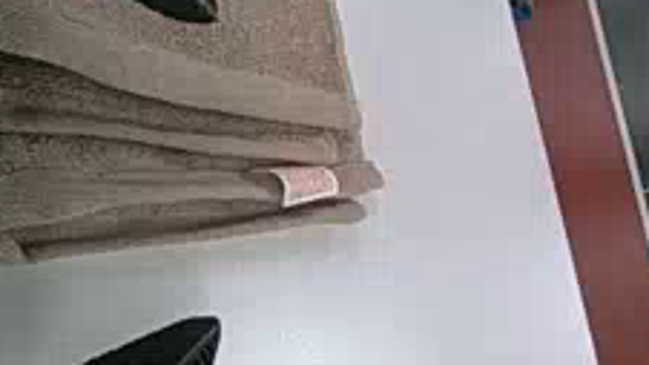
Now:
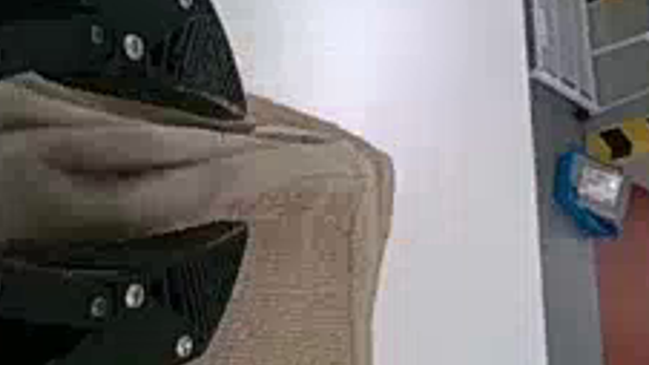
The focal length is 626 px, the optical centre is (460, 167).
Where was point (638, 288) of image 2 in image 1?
[558, 70]
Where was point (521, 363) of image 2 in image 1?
out of view
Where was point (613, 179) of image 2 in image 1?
out of view
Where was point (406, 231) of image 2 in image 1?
out of view
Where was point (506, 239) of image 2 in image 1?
out of view
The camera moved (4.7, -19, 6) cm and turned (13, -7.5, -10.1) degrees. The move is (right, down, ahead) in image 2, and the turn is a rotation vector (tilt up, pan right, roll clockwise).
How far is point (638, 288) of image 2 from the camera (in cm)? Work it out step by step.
Match in image 1: (558, 70)
Lens distortion: small
With the camera's turn undone = (558, 70) rotated by (-13, 7.5, 10.1) degrees = (647, 238)
Parallax in y = 238 - 288 = -50 px
Pixels from centre = 238 - 167 = 71 px
Depth = (focal length * move down - pixels from centre * move ahead) / parallax = (626 * (-19) - 71 * 6) / (-50) = (-11894 - 426) / (-50) = -12320 / (-50) = 246.4 cm
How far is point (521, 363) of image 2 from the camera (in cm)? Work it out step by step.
Match in image 1: out of view, so can't triangulate
Depth ~ 39.8 cm
